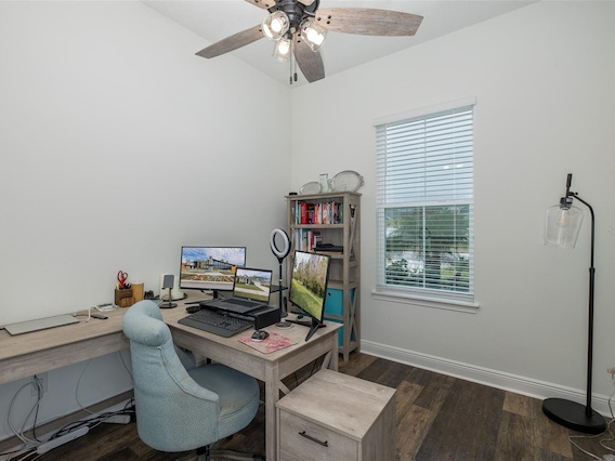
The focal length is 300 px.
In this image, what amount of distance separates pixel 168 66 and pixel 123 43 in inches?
14.2

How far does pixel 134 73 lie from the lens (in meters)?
2.38

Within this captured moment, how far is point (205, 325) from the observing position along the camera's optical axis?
5.99 feet

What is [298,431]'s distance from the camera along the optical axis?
53.3 inches

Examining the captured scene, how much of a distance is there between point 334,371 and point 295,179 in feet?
8.63

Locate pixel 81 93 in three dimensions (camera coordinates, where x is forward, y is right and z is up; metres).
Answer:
(2.08, -1.57, 0.95)

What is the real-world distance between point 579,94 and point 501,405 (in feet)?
7.87

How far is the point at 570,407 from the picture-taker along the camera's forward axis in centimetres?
221

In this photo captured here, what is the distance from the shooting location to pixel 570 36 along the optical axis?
234cm

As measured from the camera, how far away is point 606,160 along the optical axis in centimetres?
222

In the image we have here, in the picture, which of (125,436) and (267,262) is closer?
(125,436)

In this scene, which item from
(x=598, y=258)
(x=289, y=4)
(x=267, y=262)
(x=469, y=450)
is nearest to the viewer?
(x=289, y=4)

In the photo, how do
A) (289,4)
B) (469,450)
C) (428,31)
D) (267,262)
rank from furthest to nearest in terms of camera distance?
(267,262) → (428,31) → (469,450) → (289,4)

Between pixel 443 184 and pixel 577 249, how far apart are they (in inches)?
43.5

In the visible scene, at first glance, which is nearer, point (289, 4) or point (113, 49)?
point (289, 4)

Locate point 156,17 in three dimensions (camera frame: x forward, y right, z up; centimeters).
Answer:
(251, -126, 178)

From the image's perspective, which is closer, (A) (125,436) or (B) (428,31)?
(A) (125,436)

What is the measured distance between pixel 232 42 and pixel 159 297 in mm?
1983

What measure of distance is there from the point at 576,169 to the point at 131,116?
135 inches

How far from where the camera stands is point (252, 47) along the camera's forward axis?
10.0ft

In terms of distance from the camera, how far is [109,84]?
2235mm

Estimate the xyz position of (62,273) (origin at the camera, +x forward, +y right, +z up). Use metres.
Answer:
(2.00, -1.65, -0.29)

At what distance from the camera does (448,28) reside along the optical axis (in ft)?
9.15
